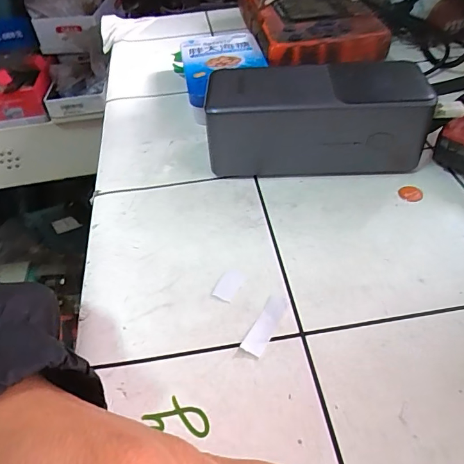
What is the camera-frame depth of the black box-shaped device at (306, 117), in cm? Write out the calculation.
Opposite edges: (206, 122), (434, 114)
Actual size parallel to the image plane: about 14.2 cm
Size in pixels = sqrt((434 - 206)^2 + (122 - 114)^2) = 228 px
Focal length: about 430 px
Depth = focal length * actual size / size in pixels = 430 * 14.2 / 228 = 26.8 cm
